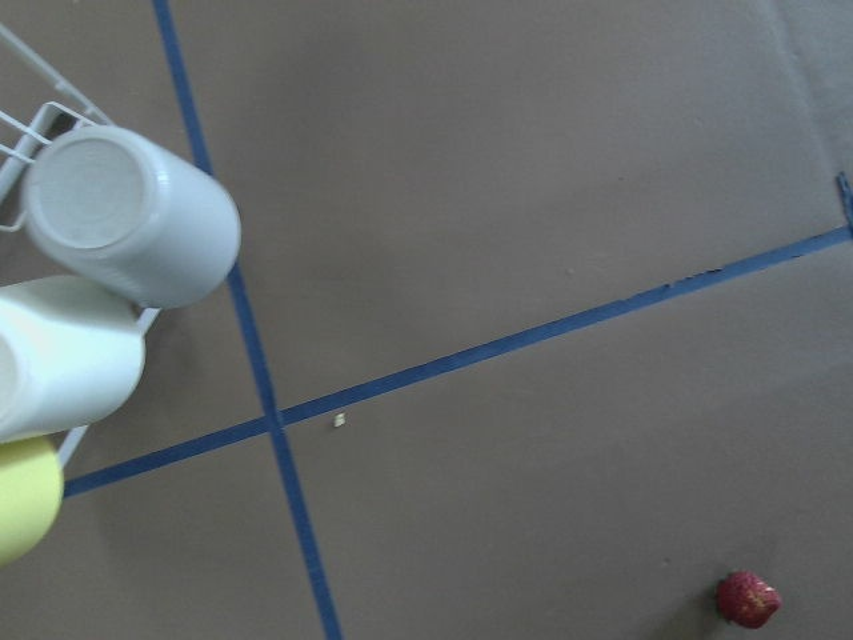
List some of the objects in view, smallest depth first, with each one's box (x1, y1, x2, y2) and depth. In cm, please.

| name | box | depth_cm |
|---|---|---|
| white mug | [23, 125, 240, 308] | 25.4 |
| white mug | [0, 276, 144, 443] | 25.6 |
| yellow mug | [0, 437, 64, 567] | 28.3 |
| red strawberry | [716, 571, 781, 629] | 36.3 |
| white dish rack | [0, 23, 160, 467] | 37.6 |

